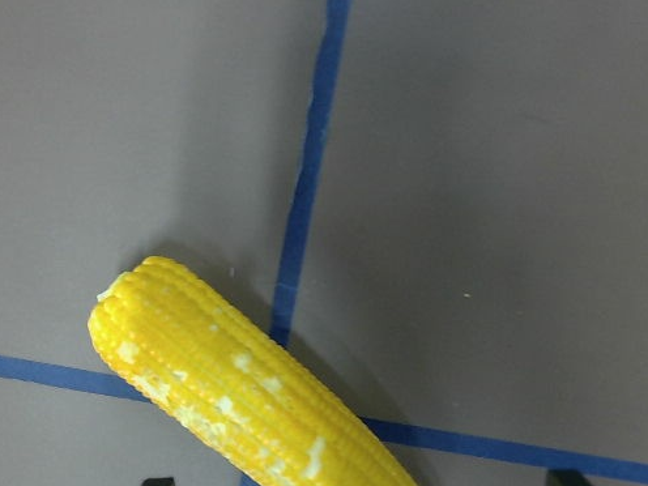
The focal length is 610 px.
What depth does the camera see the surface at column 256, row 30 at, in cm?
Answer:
Approximately 27.1 cm.
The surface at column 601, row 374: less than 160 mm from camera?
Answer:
Nope.
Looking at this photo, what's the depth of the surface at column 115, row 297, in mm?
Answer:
Maybe 241 mm.
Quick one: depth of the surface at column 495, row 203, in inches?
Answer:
Its depth is about 11.2 in.
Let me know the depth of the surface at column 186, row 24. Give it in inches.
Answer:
10.6 in or so.
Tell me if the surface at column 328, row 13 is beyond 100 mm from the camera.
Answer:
Yep.
